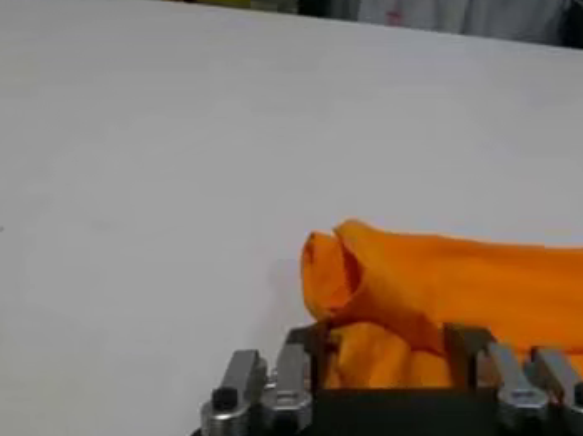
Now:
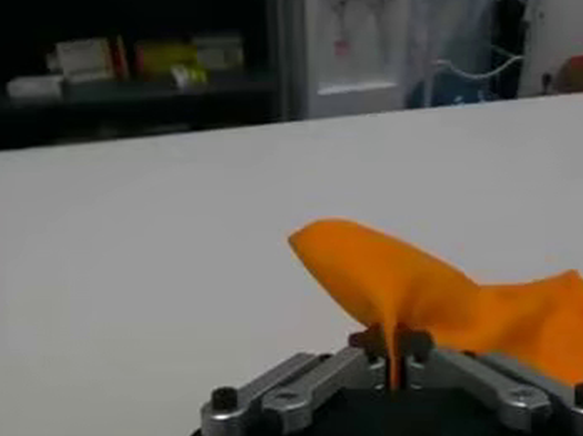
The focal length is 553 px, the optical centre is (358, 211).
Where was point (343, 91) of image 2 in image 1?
hidden
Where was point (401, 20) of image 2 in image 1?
[460, 1]
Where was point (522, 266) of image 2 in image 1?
[489, 157]
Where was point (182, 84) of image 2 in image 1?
hidden
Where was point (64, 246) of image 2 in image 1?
[17, 50]
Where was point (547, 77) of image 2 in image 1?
out of view
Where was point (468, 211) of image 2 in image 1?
[450, 107]
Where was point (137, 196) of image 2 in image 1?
[111, 32]
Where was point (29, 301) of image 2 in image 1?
out of view
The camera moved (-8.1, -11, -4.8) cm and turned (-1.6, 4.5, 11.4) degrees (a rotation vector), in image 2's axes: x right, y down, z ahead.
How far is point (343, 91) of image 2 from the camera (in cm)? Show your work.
Same point in image 1: hidden, so can't triangulate
Depth by eye: about 157.9 cm
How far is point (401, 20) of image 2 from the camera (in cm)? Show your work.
Same point in image 1: (460, 1)
Lens distortion: small
Corrected for the turn = (460, 1) rotated by (1.6, -4.5, -11.4) degrees = (372, -27)
Parallax in y = -27 - 20 = -47 px
Pixels from centre = -27 - 211 = -238 px
Depth = (focal length * move down - pixels from centre * move ahead) / parallax = (553 * (-11) - (-238) * (-4.8)) / (-47) = (-6083 - 1142.4) / (-47) = -7225.4 / (-47) = 153.7 cm
